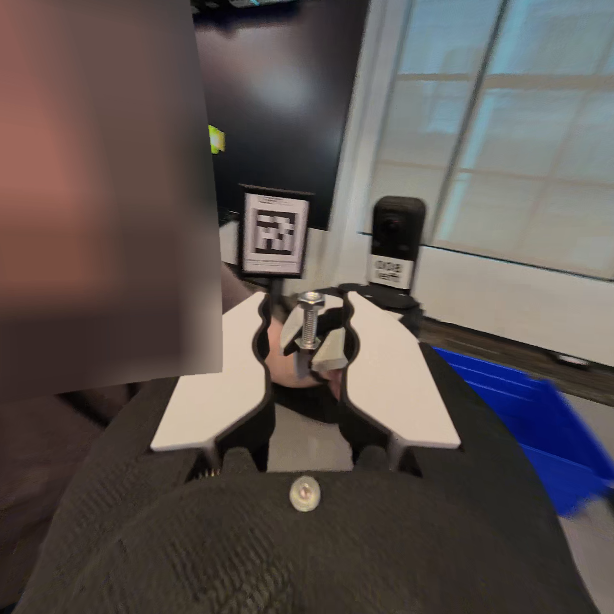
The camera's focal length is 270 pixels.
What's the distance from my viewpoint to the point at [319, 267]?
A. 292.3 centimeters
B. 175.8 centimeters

A.

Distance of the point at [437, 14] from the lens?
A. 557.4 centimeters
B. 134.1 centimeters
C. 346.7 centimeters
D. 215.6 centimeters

D.

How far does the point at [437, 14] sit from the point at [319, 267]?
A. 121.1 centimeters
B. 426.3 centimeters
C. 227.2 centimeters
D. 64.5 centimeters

C.

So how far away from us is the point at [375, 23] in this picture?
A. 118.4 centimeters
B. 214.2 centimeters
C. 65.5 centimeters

B.

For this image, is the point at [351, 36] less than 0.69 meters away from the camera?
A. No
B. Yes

A.

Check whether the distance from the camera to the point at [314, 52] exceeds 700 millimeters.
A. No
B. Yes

B.

